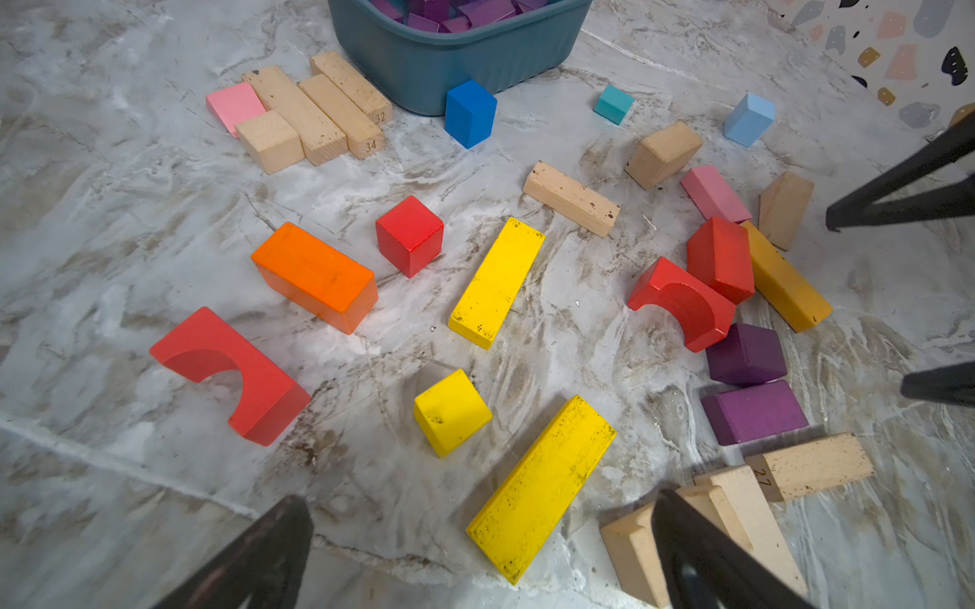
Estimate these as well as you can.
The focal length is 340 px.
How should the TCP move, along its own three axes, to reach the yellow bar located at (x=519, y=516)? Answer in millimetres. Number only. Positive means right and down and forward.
18, 63, 40
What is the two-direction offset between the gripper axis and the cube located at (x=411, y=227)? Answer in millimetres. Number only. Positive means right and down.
-41, -40
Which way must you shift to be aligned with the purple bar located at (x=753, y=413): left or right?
right
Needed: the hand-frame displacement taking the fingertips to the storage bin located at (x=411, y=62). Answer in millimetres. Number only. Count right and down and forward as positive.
-49, -128, 229
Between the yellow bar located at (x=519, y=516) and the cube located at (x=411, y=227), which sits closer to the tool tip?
yellow bar
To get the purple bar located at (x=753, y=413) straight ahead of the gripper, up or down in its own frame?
down
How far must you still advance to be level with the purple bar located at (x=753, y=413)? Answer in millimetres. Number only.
98
